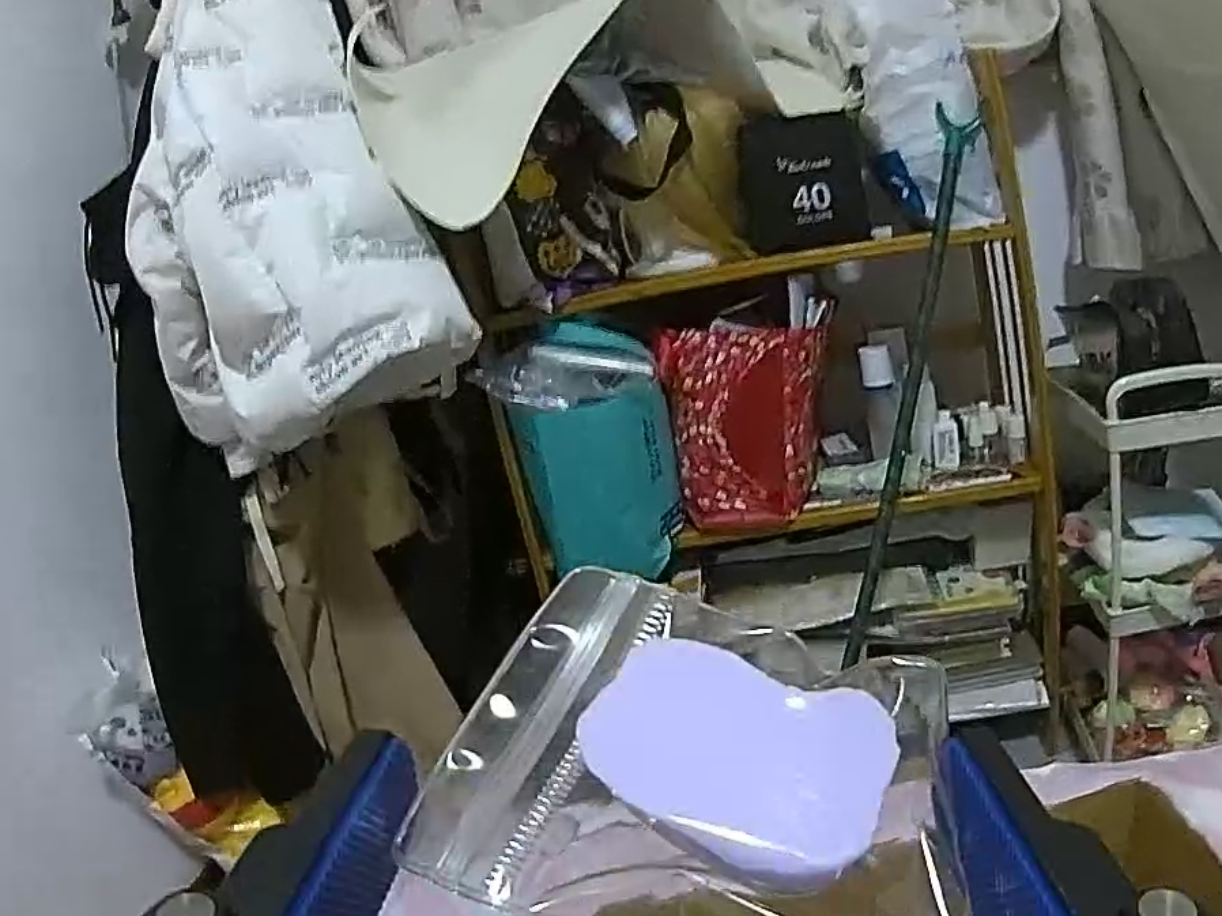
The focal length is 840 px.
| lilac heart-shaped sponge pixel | (735, 747) |
